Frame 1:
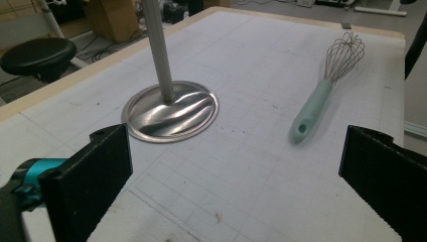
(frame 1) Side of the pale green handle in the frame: right.
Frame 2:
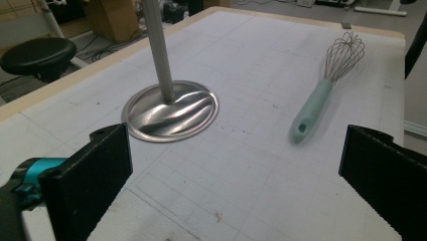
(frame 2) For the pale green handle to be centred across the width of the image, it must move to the left.
